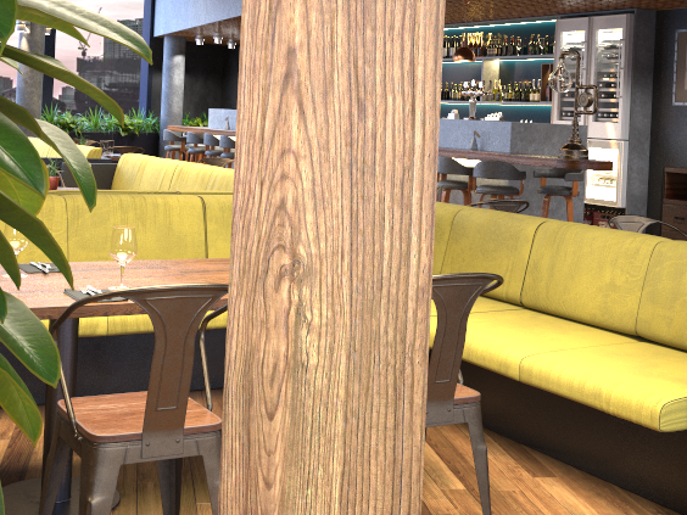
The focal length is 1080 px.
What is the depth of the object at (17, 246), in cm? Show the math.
Opposite edges: (5, 225), (19, 263)
Actual size ≈ 14.2 cm
Size in pixels = √((19 − 5)² + (263 − 225)²) = 40 px
Depth = focal length × actual size / size in pixels = 1080 × 14.2 / 40 = 383.4 cm
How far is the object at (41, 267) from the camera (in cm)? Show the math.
Opposite edges: (19, 267), (57, 267)
Actual size ≈ 14.0 cm
Size in pixels = 57 − 19 = 38 px
Depth = focal length × actual size / size in pixels = 1080 × 14.0 / 38 = 397.9 cm
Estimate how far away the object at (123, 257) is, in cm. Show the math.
Opposite edges: (125, 226), (117, 290)
Actual size ≈ 21.6 cm
Size in pixels = √((125 − 117)² + (290 − 226)²) = 64 px
Depth = focal length × actual size / size in pixels = 1080 × 21.6 / 64 = 364.5 cm
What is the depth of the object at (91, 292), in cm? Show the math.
Opposite edges: (65, 294), (123, 291)
Actual size ≈ 18.6 cm
Size in pixels = √((123 − 65)² + (294 − 291)²) = 58 px
Depth = focal length × actual size / size in pixels = 1080 × 18.6 / 58 = 346.3 cm
